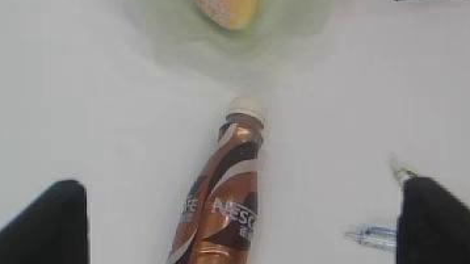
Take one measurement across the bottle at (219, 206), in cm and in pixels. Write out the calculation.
True size ≈ 5.6 cm
Endpoints: (186, 197), (257, 218)
Apparent size = sqrt((257 - 186)^2 + (218 - 197)^2) = 74 px
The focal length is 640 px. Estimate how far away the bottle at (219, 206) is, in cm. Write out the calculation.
Depth = focal length * true size / apparent size = 640 * 5.6 / 74 = 48.4 cm
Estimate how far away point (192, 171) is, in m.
0.550
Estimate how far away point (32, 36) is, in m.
0.601
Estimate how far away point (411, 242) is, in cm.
11.0
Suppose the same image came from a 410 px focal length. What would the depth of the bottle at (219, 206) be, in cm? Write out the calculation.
Depth = focal length * true size / apparent size = 410 * 5.6 / 74 = 31.0 cm
